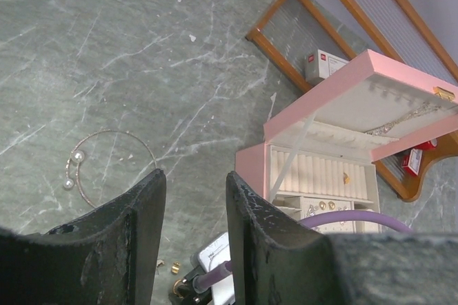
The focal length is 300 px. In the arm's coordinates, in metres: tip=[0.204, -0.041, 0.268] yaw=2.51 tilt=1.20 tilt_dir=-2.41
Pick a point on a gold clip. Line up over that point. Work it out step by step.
Gold clip: at (445, 94)
Spot straight below the gripper: (104, 202)
Error right in the image ≈ 0.305 m
Error up in the image ≈ 0.114 m
Image right, in the arm's axes = (cos(yaw), sin(yaw)) = (cos(2.51), sin(2.51)) = (-0.807, 0.590)
Image up, in the arm's axes = (-sin(yaw), cos(yaw)) = (-0.590, -0.807)
Move = error right * image right + error up * image up = 0.305 * (-0.807, 0.590) + 0.114 * (-0.590, -0.807) = (-0.313, 0.088) m
New position = tip + move = (0.204, -0.041) + (-0.313, 0.088) = (-0.109, 0.047) m
Distance to move = sqrt((-0.313)^2 + 0.088^2) = 0.325 m
Lined up already (within 0.02 m)? 0.325 >= 0.02, so no
